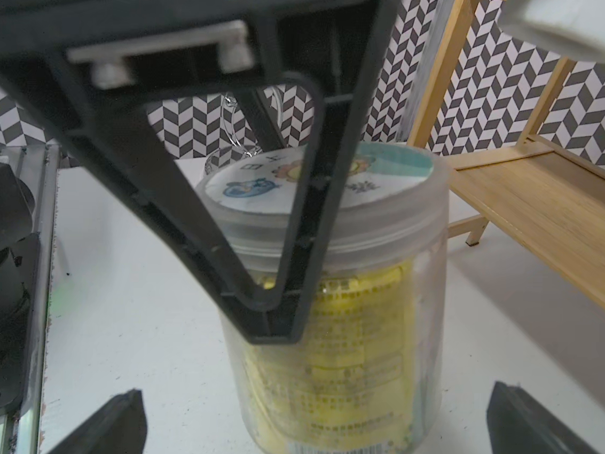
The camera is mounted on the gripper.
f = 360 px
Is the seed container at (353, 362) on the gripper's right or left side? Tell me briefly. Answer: From what I can see, right.
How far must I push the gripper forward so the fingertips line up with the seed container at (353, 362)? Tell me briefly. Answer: 6 mm in the pointing direction.
